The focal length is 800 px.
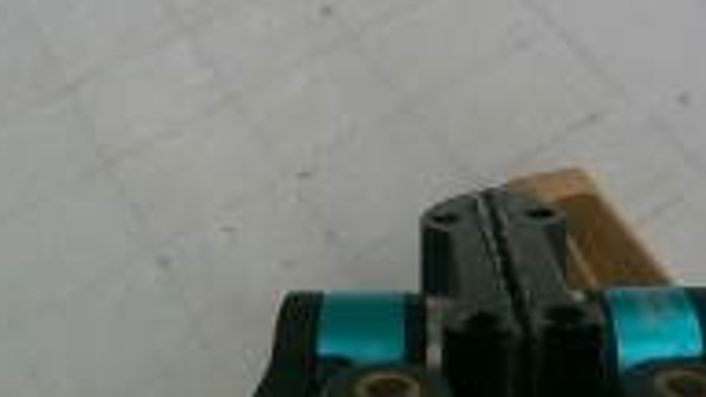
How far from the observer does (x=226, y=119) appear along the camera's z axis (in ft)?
0.453

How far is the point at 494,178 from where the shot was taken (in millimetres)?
125

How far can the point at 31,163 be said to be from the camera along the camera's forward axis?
13.8 cm

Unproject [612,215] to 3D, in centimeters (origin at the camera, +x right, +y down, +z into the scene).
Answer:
(3.3, 0.2, 9.8)

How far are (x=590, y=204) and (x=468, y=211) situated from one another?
1.8 centimetres

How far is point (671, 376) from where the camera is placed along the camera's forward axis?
2.56 inches

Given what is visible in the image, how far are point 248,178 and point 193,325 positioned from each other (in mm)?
26

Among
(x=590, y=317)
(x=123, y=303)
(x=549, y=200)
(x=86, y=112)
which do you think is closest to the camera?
(x=590, y=317)

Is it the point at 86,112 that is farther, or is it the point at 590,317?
the point at 86,112

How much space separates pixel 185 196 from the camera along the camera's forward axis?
0.130 m

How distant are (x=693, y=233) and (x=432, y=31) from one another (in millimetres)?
57

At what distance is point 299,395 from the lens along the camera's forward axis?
0.073m

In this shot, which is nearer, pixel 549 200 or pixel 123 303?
pixel 549 200

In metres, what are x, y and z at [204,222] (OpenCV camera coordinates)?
(-0.023, 0.004, 0.127)

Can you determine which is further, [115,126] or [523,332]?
[115,126]

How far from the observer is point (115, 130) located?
0.140 m

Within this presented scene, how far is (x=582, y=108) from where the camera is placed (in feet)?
0.426

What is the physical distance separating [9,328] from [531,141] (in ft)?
0.279

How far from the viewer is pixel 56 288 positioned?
0.124 metres

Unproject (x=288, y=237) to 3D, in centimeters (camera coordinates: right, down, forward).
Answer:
(-1.0, 0.6, 12.4)

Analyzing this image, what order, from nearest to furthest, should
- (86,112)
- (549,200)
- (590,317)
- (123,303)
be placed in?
1. (590,317)
2. (549,200)
3. (123,303)
4. (86,112)

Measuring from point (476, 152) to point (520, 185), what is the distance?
18mm
